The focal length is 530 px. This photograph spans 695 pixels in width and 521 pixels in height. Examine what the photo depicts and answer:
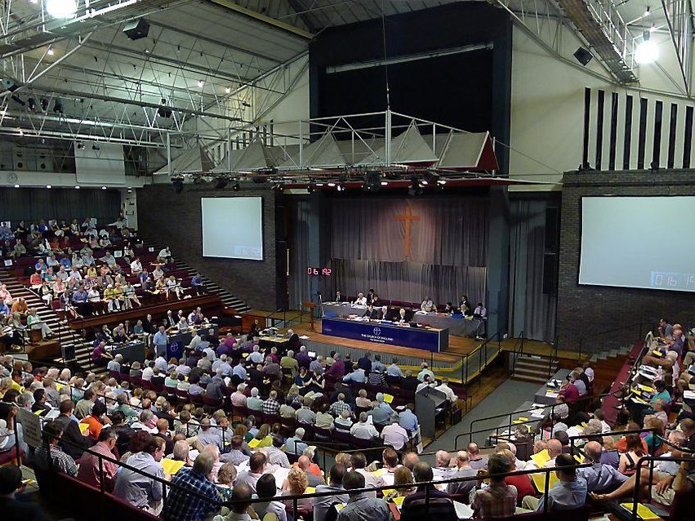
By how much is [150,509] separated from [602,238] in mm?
14086

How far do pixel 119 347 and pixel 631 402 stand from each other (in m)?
12.3

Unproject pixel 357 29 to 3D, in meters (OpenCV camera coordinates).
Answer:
(0.35, -8.28, 19.05)

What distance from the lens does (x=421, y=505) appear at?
12.9ft

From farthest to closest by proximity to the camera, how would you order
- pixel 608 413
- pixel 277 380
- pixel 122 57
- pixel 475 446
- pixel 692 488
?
pixel 122 57 → pixel 277 380 → pixel 608 413 → pixel 475 446 → pixel 692 488

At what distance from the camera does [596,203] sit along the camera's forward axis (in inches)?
596

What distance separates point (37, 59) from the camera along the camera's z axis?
1594 centimetres

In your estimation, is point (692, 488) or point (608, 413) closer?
point (692, 488)

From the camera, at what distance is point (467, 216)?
724 inches

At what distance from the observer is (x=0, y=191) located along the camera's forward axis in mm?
22030

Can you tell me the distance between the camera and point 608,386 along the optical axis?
13290 mm

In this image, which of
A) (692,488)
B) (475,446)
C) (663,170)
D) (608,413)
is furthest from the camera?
(663,170)

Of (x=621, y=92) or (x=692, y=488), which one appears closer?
(x=692, y=488)

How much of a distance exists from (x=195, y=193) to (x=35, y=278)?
791 centimetres

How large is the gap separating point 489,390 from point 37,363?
12161 mm

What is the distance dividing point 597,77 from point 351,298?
11.5 meters

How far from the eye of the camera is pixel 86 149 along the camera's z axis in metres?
22.5

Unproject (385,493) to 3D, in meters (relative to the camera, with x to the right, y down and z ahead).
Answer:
(0.38, 2.31, 5.26)

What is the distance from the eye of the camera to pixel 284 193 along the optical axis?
21.6 metres

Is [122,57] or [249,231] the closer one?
[122,57]

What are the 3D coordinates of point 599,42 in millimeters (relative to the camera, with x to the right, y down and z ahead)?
(5283, -4578, 11258)

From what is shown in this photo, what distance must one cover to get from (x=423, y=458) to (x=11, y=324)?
11.7 m

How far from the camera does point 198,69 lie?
19.1 meters
